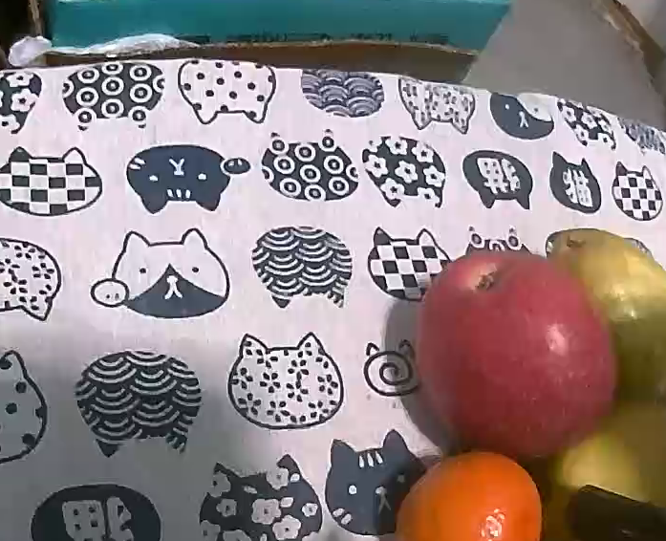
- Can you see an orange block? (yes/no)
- No.
- Would you say pixel [424, 19] lies more than 80 cm from where the camera is? (yes/no)
- No.
- how far is pixel [69, 355] from pixel [241, 132] in real life
- About 12 cm.
